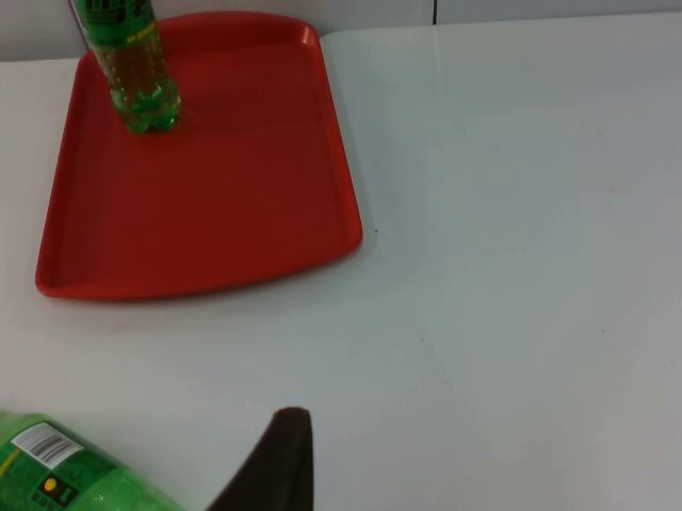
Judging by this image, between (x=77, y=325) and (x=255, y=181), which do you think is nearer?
(x=77, y=325)

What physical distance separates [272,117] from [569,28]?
33.7cm

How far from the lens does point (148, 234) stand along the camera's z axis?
540 mm

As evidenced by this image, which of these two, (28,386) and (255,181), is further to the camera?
(255,181)

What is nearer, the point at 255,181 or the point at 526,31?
the point at 255,181

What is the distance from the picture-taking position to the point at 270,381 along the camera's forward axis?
0.444 meters

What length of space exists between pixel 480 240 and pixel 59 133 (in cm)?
42.0

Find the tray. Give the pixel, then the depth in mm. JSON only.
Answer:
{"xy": [212, 202], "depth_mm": 561}

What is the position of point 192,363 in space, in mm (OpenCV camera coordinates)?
(-104, 63, 458)

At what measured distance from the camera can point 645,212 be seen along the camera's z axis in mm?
521

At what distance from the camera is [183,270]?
0.512 metres

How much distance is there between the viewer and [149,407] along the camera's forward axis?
0.439 meters

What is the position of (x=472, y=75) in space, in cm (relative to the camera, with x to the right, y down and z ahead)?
(13.3, -20.1, 65.7)

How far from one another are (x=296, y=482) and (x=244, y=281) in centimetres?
39.1

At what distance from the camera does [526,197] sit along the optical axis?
1.775 feet

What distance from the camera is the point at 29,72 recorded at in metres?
0.714

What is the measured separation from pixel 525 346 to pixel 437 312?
0.215 ft

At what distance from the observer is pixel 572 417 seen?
1.355 feet
